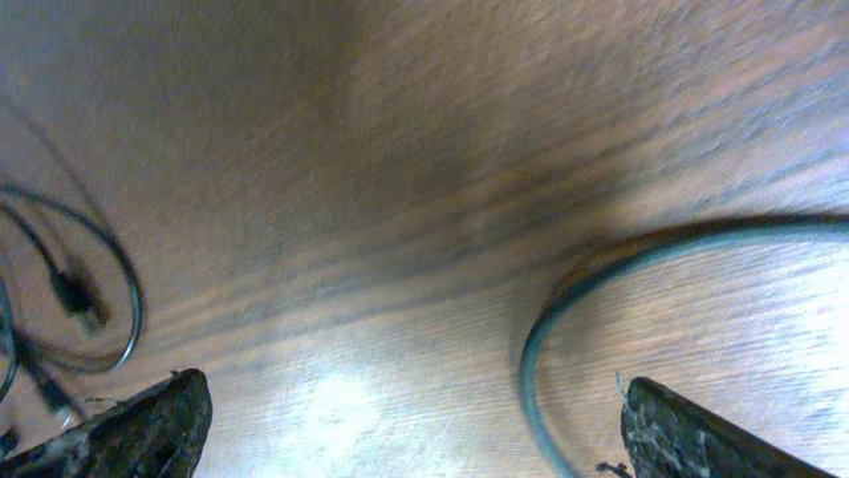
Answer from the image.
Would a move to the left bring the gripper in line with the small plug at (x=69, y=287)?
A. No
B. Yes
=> B. Yes
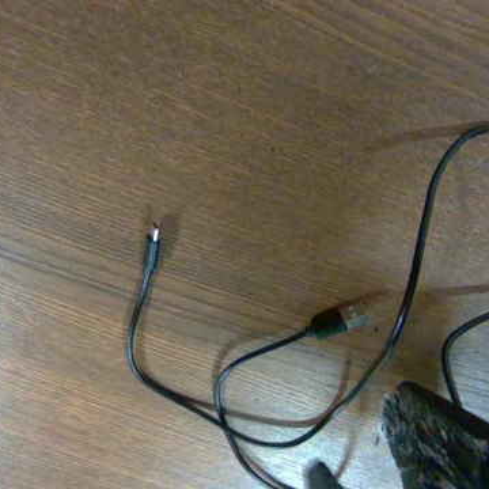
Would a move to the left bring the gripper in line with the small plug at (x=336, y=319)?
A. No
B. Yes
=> A. No
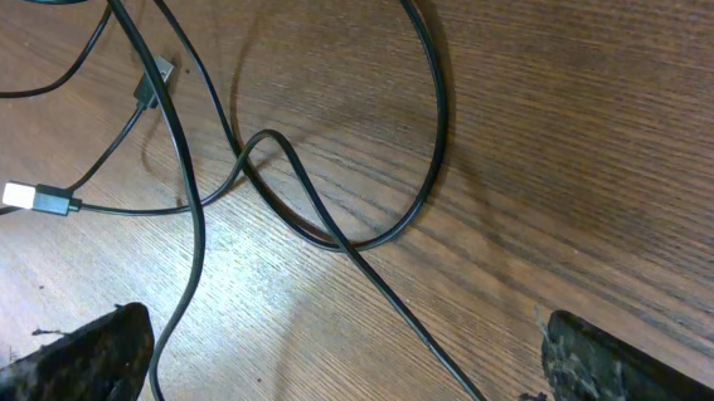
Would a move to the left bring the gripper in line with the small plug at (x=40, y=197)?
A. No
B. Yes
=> B. Yes
